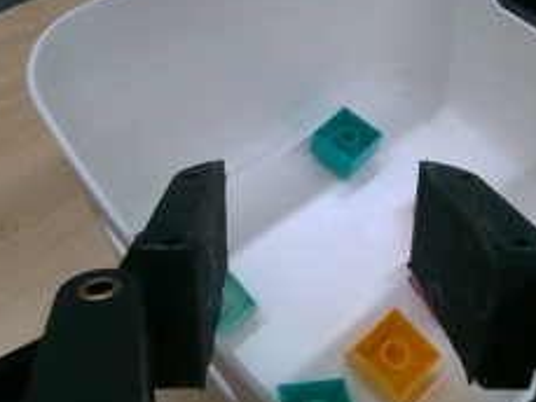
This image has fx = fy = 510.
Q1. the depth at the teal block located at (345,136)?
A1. About 0.310 m

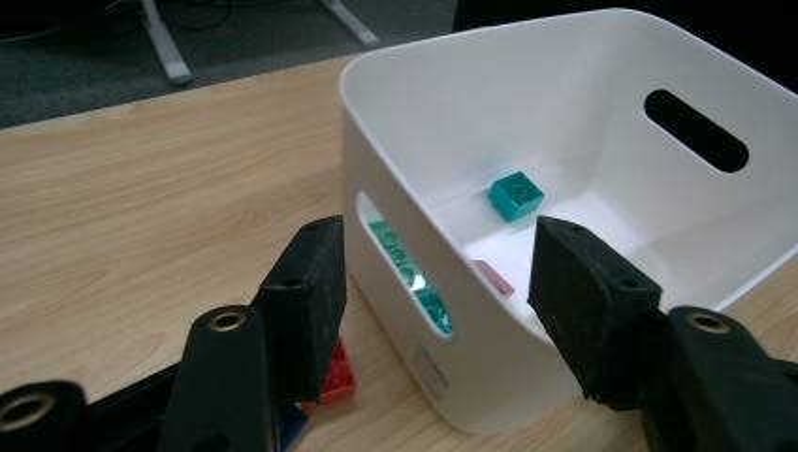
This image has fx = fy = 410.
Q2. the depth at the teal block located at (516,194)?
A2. About 0.331 m

